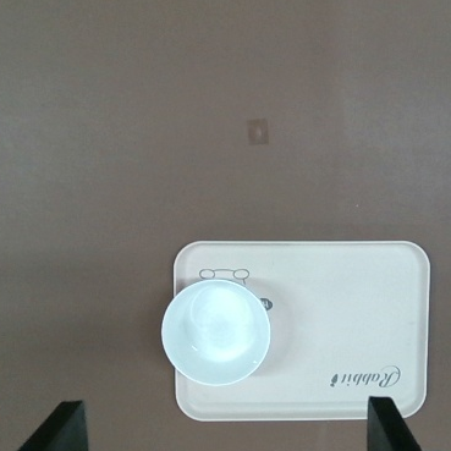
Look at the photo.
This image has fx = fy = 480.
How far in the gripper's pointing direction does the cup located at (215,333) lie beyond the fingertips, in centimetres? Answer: 38.7
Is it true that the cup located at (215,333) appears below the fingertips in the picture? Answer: No.
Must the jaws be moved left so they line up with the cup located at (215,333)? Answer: Yes.
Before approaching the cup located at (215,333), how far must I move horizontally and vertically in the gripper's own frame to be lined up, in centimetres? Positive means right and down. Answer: [-4.2, 9.5]
